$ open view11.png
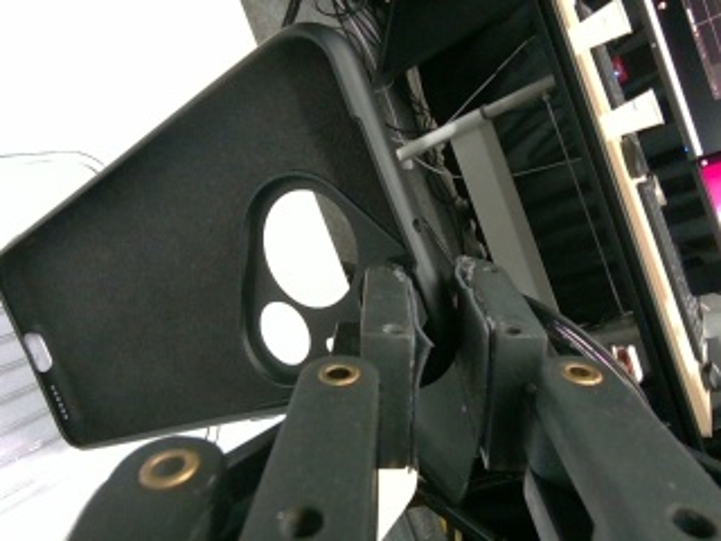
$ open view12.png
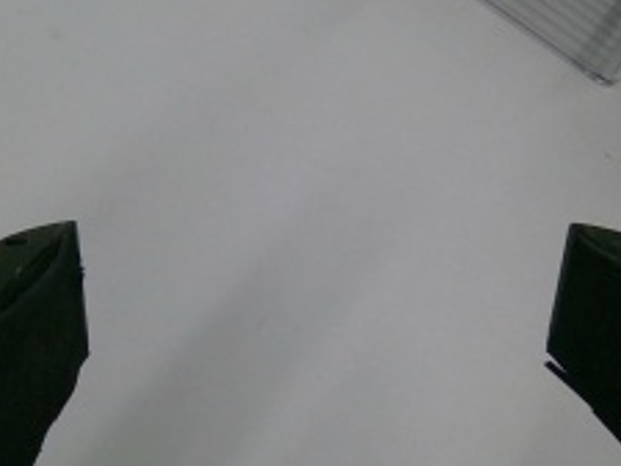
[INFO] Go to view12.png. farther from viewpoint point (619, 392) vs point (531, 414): point (531, 414)
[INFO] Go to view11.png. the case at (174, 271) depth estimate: 126 mm
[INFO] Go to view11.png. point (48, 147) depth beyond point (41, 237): 64 mm
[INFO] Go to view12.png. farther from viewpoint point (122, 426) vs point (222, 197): point (222, 197)
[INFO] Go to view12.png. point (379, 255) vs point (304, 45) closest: point (379, 255)
